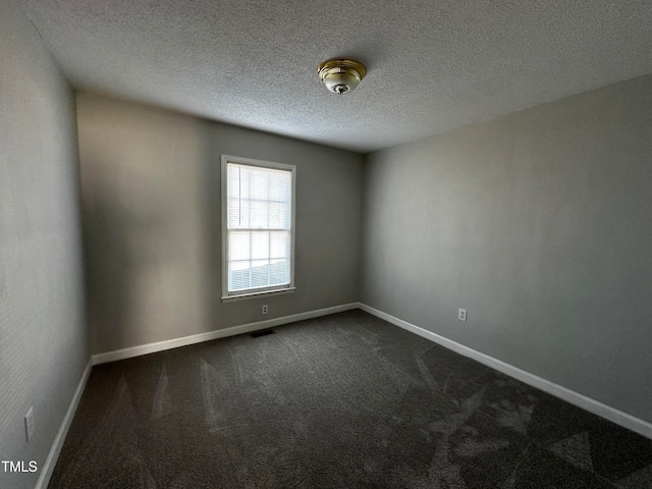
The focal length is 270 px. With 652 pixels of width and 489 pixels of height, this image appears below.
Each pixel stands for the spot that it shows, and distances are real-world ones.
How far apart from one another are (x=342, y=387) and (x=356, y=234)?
2417 mm

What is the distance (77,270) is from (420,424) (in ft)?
9.46

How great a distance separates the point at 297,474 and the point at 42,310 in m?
1.67

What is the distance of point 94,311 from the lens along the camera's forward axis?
2.51m

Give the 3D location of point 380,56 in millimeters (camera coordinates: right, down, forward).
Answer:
(345, -1190, 1710)

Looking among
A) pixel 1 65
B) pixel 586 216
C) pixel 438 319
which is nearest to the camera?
pixel 1 65

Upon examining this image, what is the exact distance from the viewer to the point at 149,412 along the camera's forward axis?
1.94 meters

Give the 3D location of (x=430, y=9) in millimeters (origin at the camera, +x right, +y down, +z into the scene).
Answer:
(513, -1153, 1326)

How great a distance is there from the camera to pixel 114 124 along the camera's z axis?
2467 mm

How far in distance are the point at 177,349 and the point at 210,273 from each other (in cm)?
85

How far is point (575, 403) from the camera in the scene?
6.95 ft

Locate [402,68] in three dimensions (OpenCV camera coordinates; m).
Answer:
(0.52, -1.19, 1.83)

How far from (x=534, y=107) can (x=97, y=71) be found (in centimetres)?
349

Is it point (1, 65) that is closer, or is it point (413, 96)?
point (1, 65)

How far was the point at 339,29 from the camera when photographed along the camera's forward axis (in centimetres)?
148

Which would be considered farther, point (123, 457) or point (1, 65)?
point (123, 457)

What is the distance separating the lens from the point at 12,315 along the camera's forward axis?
3.84 feet

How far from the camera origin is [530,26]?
1.42 meters

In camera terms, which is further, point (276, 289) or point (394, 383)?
point (276, 289)

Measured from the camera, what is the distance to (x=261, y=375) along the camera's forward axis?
8.02ft

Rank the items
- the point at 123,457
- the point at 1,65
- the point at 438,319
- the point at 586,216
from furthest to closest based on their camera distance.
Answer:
the point at 438,319
the point at 586,216
the point at 123,457
the point at 1,65

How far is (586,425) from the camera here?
1897mm

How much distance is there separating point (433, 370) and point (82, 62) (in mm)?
3729
